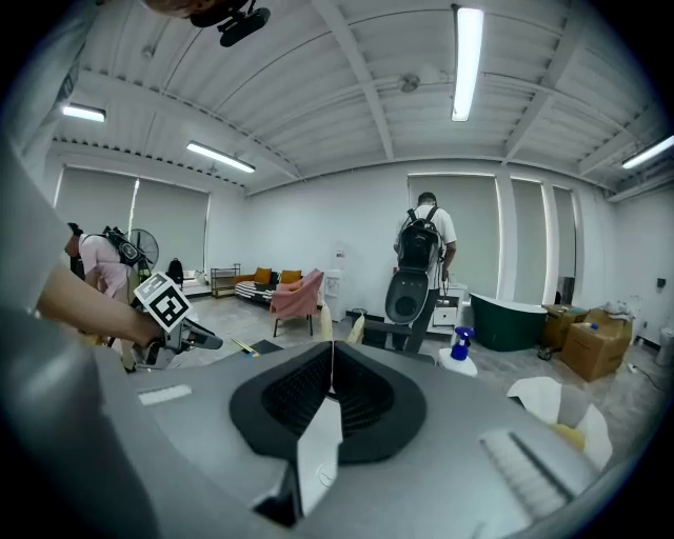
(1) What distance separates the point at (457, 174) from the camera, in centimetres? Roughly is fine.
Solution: 199 centimetres.
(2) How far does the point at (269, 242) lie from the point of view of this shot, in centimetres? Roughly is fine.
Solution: 358 centimetres.
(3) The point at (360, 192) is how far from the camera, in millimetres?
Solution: 2656 millimetres.
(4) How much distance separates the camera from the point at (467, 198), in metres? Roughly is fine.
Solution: 2.00 metres.
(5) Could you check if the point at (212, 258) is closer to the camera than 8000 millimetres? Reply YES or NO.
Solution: YES.
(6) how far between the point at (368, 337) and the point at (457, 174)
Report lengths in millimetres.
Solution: 3057 millimetres.
